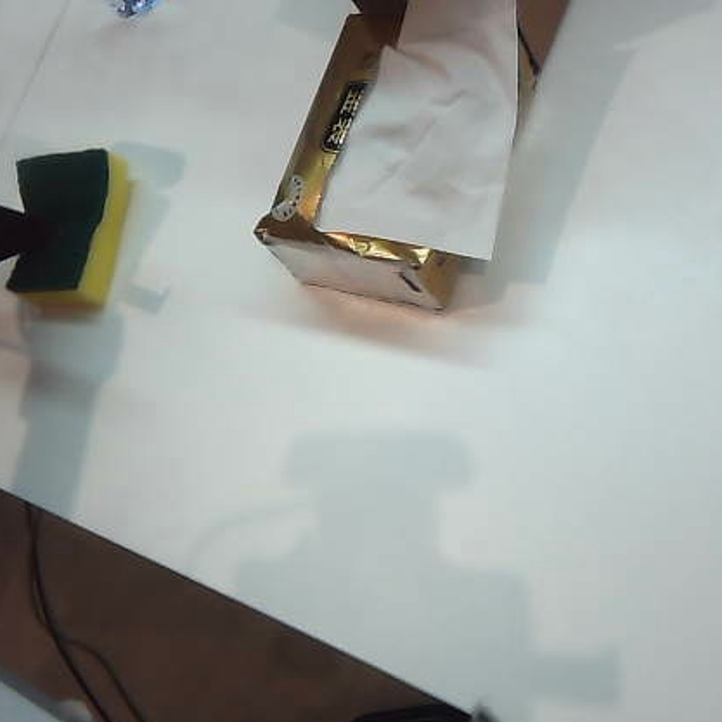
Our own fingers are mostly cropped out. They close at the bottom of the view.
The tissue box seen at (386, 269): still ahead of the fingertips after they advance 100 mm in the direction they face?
Yes.

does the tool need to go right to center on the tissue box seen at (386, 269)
Yes.

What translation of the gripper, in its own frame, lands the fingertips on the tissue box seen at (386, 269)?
Right 16 mm, down 57 mm, forward 298 mm.

